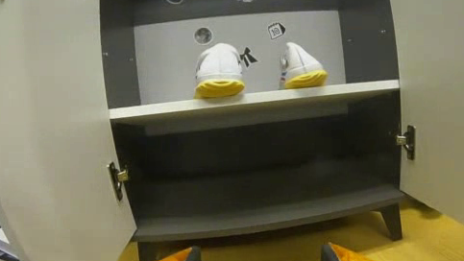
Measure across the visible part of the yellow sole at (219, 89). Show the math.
Actual size ≈ 6.2 cm
Opposite edges: (195, 89), (242, 89)
Size in the image = 242 − 195 = 47 px
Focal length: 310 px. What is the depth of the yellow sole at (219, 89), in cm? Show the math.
Distance = focal length × actual size ÷ size in the image = 310 × 6.2 ÷ 47 = 40.9 cm
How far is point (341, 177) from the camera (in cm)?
57.6
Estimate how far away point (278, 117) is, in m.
0.702
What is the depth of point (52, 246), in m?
0.205
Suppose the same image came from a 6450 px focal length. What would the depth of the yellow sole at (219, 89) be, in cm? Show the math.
Distance = focal length × actual size ÷ size in the image = 6450 × 6.2 ÷ 47 = 850.9 cm
